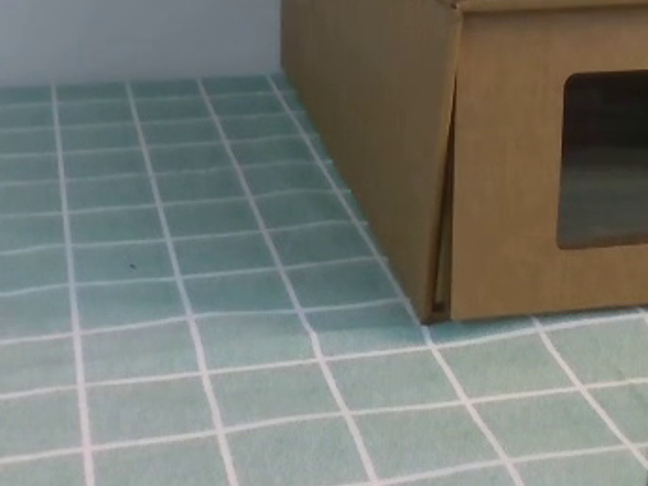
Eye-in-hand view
Q1. How far does the camera sit from the surface at (0, 91)?
A1. 72.4 cm.

Q2. Taking depth into account, what's the distance between the surface at (72, 351) and the surface at (543, 254)?
A2. 19.8 cm.

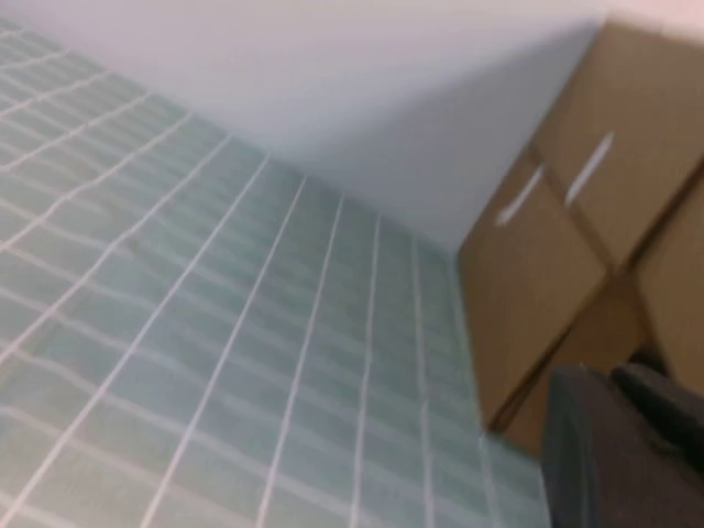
Q3. How far does the camera sit from the pale wall at (364, 99)?
A3. 73.2 cm.

Q4. Taking depth into account, what's the distance between the pale wall at (364, 99) and the surface at (499, 143)?
A4. 15.7 cm.

